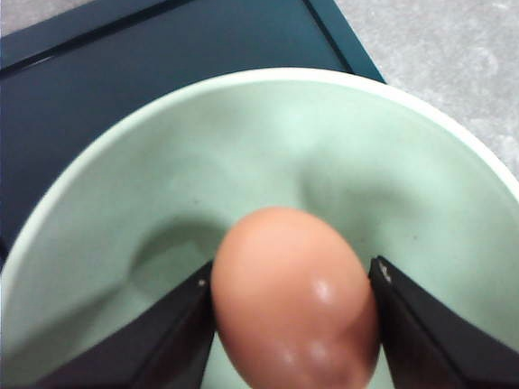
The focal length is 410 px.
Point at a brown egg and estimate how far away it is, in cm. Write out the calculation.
Location: (293, 301)
Endpoints: (213, 298), (373, 298)
Apparent size = 373 - 213 = 160 px
Actual size ≈ 4.2 cm
Depth = focal length × actual size / apparent size = 410 × 4.2 / 160 = 10.8 cm
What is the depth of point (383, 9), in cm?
18.7
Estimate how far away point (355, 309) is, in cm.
10.5
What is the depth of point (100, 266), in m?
0.119
